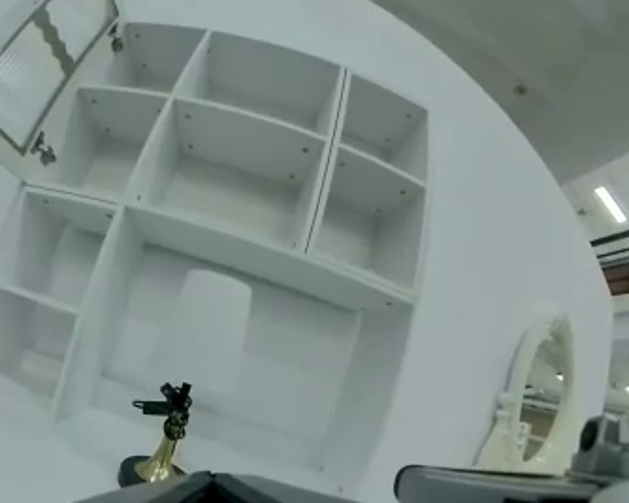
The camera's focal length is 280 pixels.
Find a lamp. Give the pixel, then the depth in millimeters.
(x=162, y=462), 335mm

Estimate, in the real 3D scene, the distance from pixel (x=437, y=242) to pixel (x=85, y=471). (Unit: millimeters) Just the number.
1226

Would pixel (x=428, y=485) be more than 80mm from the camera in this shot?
yes

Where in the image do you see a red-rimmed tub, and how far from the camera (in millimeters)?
can't see any red-rimmed tub

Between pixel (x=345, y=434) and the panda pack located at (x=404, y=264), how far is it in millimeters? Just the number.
no panda pack visible

